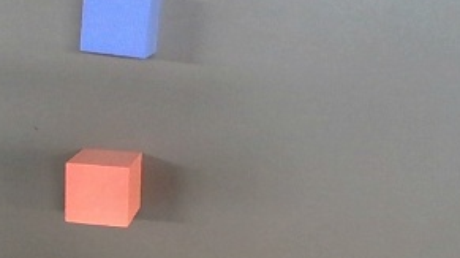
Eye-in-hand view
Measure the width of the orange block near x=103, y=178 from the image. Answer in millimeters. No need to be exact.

Somewhere near 71 mm.

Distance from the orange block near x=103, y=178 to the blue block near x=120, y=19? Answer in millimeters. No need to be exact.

My estimate is 151 mm.

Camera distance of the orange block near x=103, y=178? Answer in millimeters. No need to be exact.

I'd estimate 586 mm.

